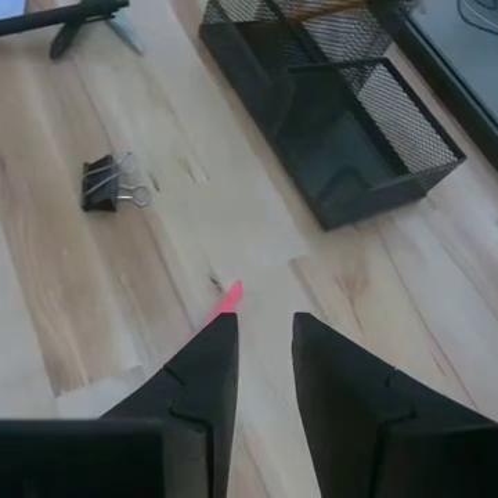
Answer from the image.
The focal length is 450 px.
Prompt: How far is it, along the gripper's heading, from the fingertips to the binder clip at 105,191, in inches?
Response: For the fingertips to be even with the binder clip at 105,191, the arm must advance 6.4in.

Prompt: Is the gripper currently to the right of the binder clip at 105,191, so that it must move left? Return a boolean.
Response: True

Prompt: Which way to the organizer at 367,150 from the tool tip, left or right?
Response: To line up with the organizer at 367,150, the gripper must shift right.

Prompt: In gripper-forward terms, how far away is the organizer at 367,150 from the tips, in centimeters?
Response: The remaining forward travel before the fingers are even with the organizer at 367,150 is 27.4cm.

